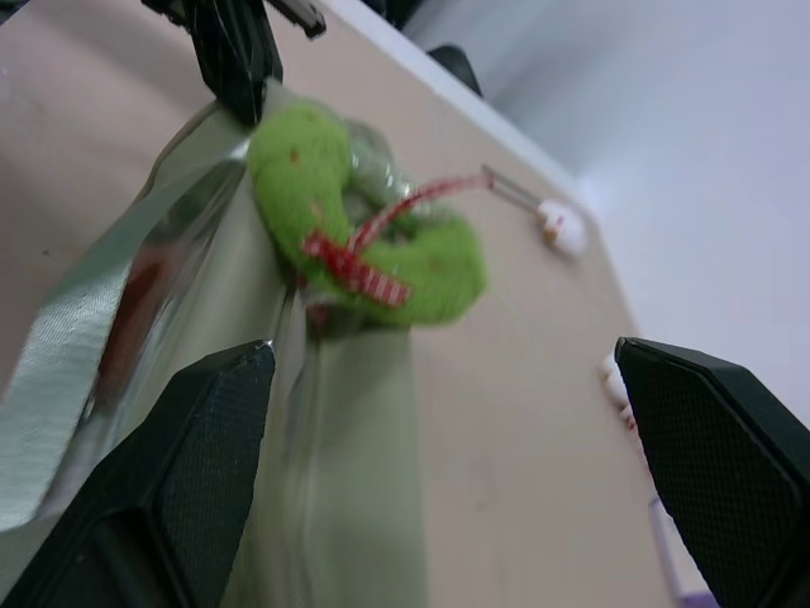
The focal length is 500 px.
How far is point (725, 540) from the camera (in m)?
0.069
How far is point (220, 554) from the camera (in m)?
0.073
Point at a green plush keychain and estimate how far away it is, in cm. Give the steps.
Pixel: (425, 275)
Edges: (248, 163), (485, 285)
Apparent span = sqrt((485 - 248)^2 + (285 - 163)^2) = 267 px
Actual span: about 7.9 cm
Distance = focal length * actual span / apparent span = 500 * 7.9 / 267 = 14.8 cm
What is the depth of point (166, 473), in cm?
6.0
